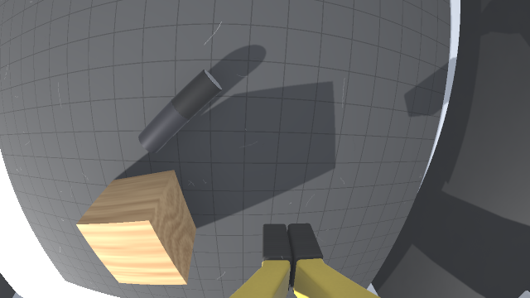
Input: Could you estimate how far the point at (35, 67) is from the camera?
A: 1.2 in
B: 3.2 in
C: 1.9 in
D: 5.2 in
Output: B: 3.2 in
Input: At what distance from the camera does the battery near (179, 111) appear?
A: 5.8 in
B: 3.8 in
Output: B: 3.8 in
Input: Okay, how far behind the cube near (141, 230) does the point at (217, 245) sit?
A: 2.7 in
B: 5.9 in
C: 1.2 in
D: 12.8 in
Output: A: 2.7 in
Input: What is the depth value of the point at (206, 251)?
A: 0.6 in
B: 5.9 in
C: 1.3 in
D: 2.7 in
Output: B: 5.9 in
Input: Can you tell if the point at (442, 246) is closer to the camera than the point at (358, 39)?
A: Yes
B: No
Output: B: No
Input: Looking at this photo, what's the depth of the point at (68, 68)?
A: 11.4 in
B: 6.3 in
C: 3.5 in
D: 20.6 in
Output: C: 3.5 in
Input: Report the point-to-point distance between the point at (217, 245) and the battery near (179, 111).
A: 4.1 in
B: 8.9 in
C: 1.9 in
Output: A: 4.1 in
